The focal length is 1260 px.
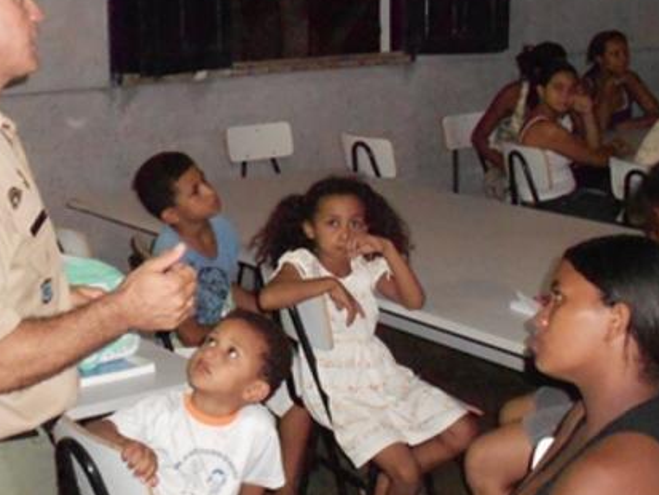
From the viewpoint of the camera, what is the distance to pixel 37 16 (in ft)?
6.74

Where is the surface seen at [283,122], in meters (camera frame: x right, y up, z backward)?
(-0.22, 0.61, -6.11)

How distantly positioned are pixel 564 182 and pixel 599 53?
5.16 feet

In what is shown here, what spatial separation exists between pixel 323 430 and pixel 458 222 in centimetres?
112

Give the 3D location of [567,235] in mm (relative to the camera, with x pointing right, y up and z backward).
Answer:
(767, 39, -4111)

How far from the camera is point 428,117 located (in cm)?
712

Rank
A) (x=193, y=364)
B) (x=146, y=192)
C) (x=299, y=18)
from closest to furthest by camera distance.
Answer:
(x=193, y=364) → (x=146, y=192) → (x=299, y=18)

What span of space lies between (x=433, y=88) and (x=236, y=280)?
10.6 ft

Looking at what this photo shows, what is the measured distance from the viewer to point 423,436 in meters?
3.25

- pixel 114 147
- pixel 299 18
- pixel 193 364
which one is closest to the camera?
pixel 193 364

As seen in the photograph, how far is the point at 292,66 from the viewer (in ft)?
21.3

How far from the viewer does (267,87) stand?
6413 millimetres

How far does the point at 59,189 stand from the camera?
230 inches

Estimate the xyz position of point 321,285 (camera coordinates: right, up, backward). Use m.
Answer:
(-0.02, -0.10, -3.26)

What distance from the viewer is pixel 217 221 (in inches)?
153

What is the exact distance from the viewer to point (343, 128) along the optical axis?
676 cm

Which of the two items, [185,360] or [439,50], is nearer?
[185,360]

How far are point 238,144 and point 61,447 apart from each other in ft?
12.2

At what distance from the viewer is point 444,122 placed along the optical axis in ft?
21.1

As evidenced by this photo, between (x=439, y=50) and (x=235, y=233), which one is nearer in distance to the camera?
(x=235, y=233)

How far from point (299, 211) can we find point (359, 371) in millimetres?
481

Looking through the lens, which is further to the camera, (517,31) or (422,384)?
(517,31)

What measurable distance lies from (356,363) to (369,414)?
0.15 metres
